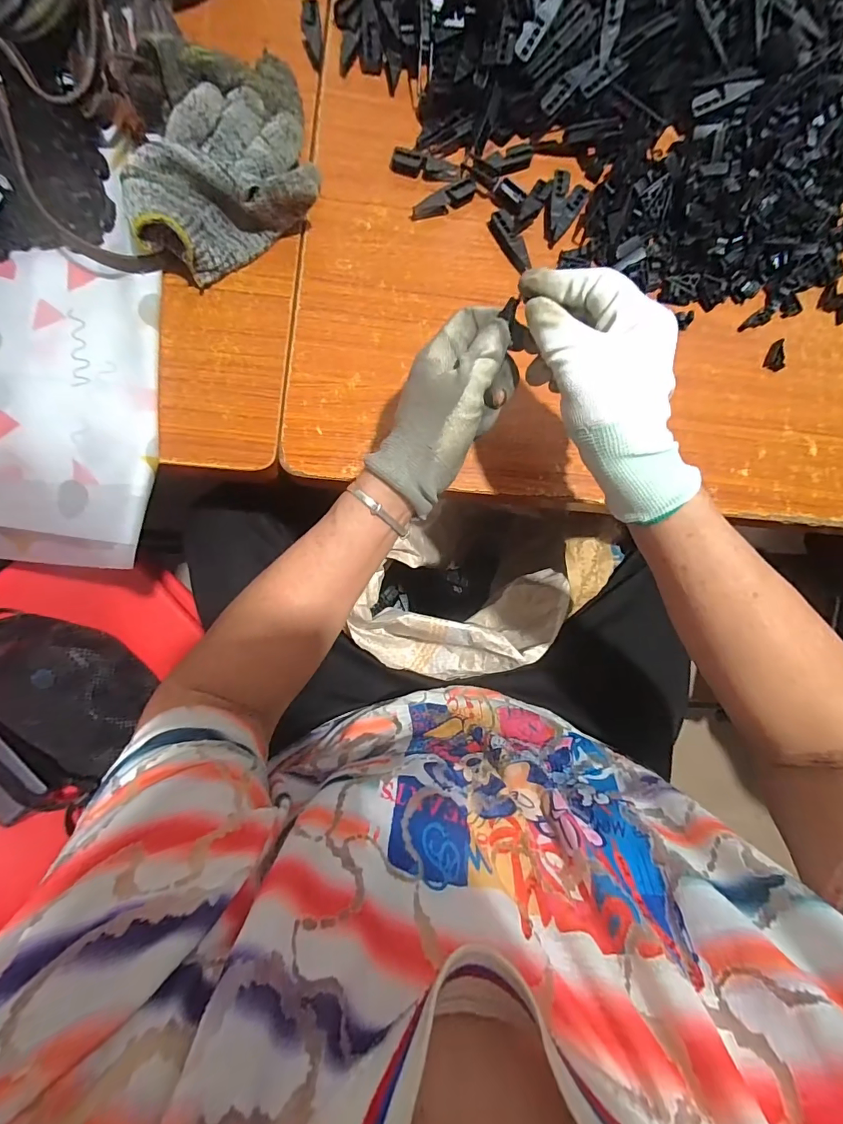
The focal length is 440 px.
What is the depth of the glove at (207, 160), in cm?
35.8
